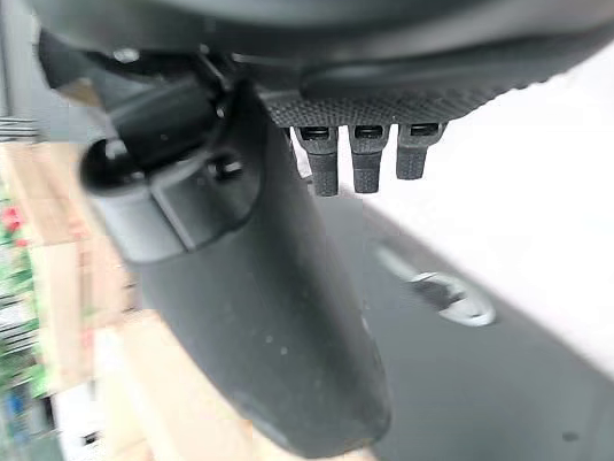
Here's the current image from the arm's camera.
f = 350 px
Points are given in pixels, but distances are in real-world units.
Measure the spot at (x=150, y=121) to the spot at (x=402, y=232), straight line.
Answer:
66.3 cm
Could you tell me how far apart the spot at (x=332, y=74) and the spot at (x=258, y=419) really are?
Answer:
7.8 cm
Find the distance between the spot at (x=402, y=232) and the camera.
Answer:
68.1 cm
please estimate depth for the spot at (x=461, y=104)
Answer:
7.3 cm
